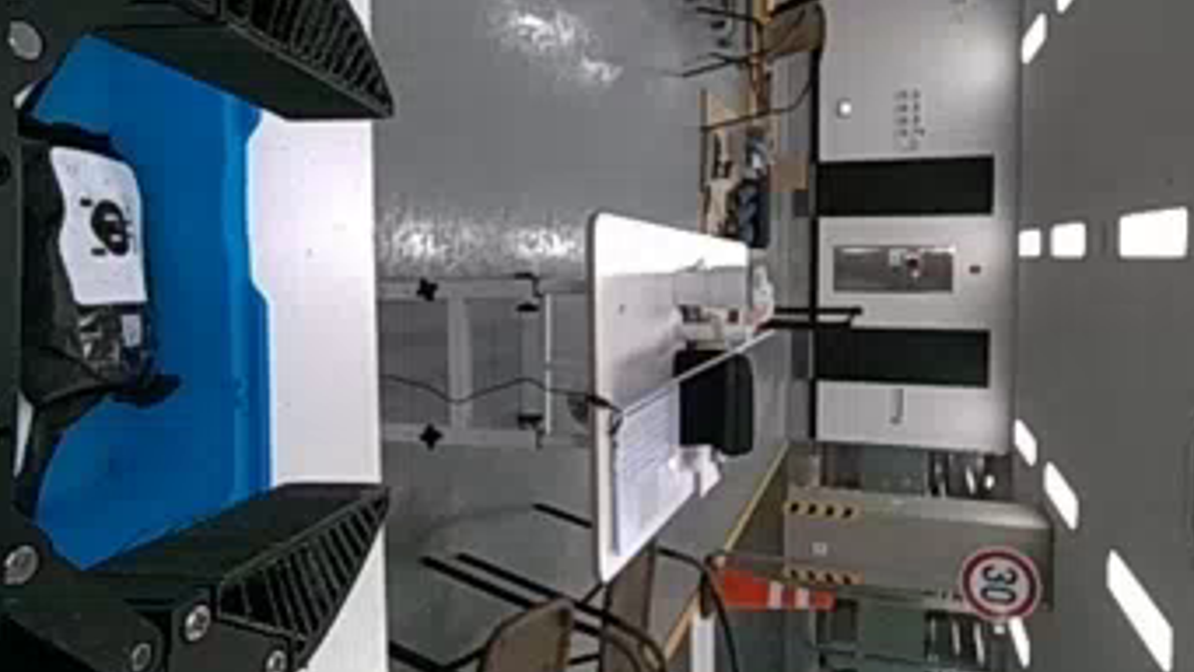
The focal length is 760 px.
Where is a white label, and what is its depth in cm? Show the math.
Position in the image: (99, 243)
Opposite edges: (95, 155), (107, 302)
Size in pixels = sqrt((107 - 95)^2 + (302 - 155)^2) = 147 px
Actual size: about 6.6 cm
Distance = focal length * actual size / size in pixels = 760 * 6.6 / 147 = 34.1 cm
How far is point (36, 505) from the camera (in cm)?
33.1
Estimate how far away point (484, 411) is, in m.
2.189
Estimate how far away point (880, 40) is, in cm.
829.7
